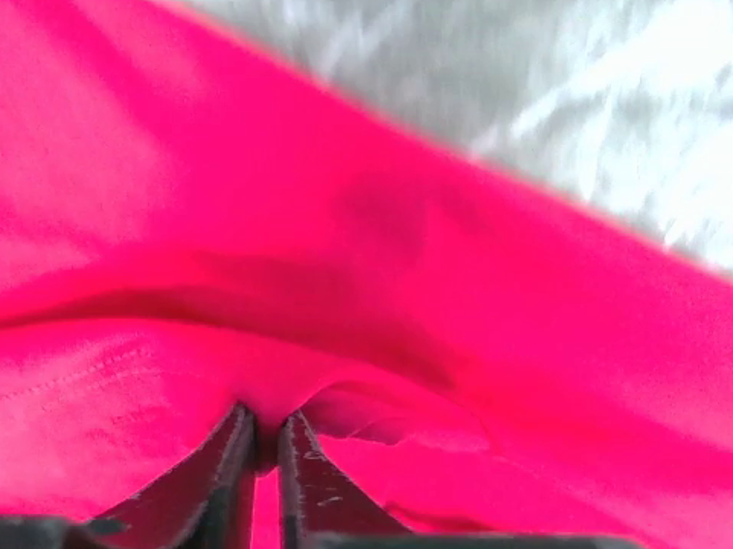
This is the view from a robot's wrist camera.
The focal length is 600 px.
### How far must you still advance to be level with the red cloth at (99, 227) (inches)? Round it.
The red cloth at (99, 227) is 2in ahead.

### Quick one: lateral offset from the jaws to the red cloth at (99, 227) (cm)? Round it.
Best guess: 5cm to the left.

